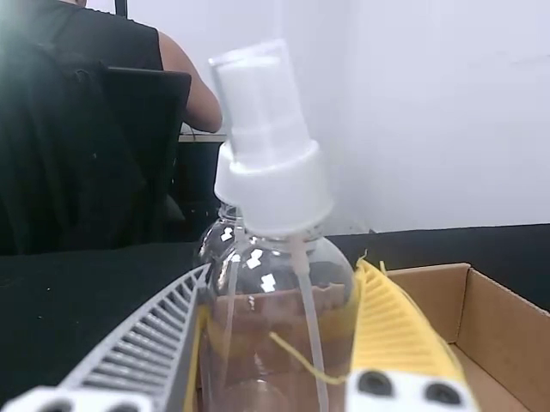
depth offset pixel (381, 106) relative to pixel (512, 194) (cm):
47.3
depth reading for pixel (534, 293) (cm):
31.9
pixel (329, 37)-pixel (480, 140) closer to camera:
pixel (480, 140)
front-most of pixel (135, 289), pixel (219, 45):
pixel (135, 289)
